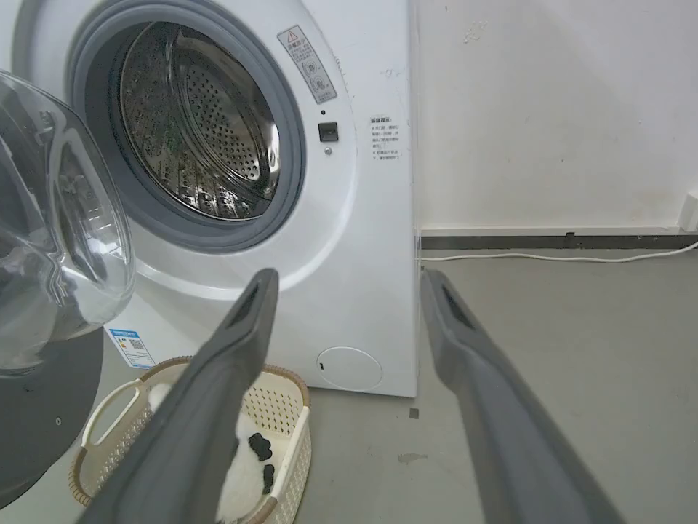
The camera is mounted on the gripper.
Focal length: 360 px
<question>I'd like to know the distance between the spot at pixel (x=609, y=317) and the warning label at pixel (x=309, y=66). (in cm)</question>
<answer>Around 79.1 cm, point to point.</answer>
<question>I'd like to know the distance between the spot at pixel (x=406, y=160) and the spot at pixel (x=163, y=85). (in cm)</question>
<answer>Around 47.7 cm, point to point.</answer>
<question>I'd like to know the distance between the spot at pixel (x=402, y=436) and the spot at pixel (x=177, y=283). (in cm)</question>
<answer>Around 45.7 cm, point to point.</answer>
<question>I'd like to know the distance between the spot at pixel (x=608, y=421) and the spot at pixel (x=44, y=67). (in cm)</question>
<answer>Around 98.5 cm, point to point.</answer>
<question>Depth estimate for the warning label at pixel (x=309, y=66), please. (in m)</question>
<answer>I'd say 0.382 m.</answer>
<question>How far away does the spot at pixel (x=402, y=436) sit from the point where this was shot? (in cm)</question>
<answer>Estimated at 60.5 cm.</answer>
